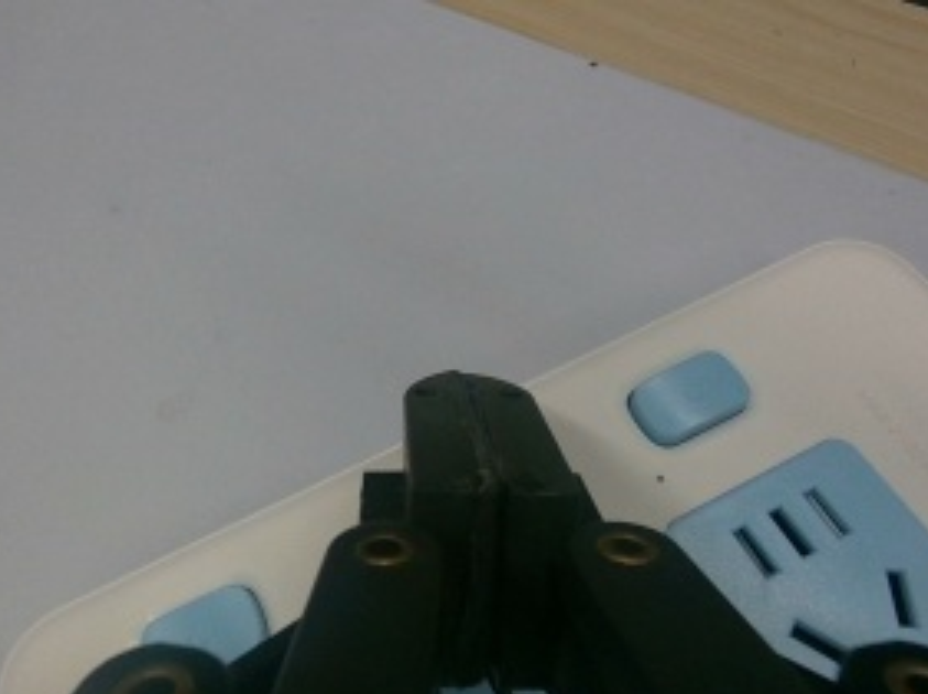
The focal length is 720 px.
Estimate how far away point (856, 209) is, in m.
0.17
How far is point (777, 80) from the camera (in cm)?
21.5
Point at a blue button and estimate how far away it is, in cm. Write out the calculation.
Pixel: (688, 394)
Endpoints: (639, 423), (739, 373)
Size in pixels = √((739 - 639)² + (423 - 373)²) = 112 px
True size ≈ 1.8 cm
Depth = focal length × true size / size in pixels = 720 × 1.8 / 112 = 11.6 cm
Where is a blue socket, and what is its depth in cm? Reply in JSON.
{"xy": [840, 573], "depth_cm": 10.1}
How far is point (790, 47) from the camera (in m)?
0.22
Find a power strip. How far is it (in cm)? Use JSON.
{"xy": [853, 361], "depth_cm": 11.6}
